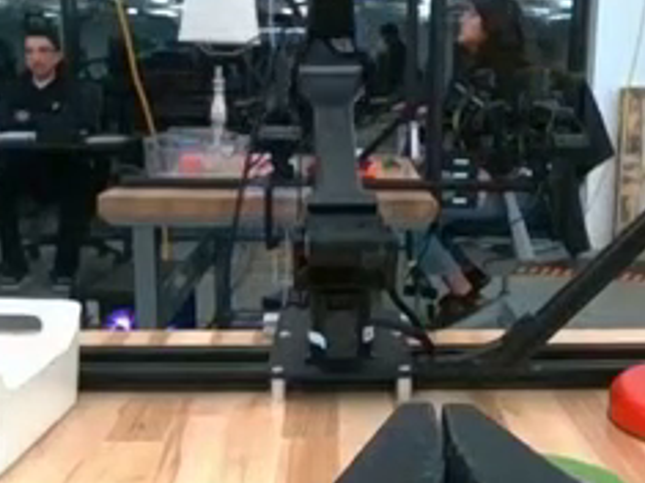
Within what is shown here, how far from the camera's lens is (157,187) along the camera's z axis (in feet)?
6.854

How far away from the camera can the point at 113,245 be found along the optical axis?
13.355ft

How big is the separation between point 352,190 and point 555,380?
0.241 m

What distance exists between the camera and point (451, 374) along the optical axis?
0.763 metres

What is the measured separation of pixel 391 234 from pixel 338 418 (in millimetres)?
159

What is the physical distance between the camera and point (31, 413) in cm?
64.3

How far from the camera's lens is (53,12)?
4853 millimetres

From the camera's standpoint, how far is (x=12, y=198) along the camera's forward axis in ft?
13.231

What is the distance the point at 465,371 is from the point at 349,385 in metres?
0.101

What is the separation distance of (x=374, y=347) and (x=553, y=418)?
0.168 meters

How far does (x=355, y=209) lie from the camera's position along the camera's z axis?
2.469 ft

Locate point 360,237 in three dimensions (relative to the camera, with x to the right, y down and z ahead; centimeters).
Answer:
(3.2, -0.3, 72.8)

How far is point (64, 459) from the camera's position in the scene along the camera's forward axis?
0.631 m

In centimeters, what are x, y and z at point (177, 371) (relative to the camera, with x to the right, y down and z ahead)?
(-12.6, 11.4, 77.7)

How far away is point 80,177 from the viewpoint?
12.908 ft

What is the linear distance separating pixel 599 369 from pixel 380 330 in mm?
197

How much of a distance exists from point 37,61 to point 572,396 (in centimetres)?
344.8

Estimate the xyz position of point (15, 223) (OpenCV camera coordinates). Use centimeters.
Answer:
(-137.7, -7.5, 406.7)
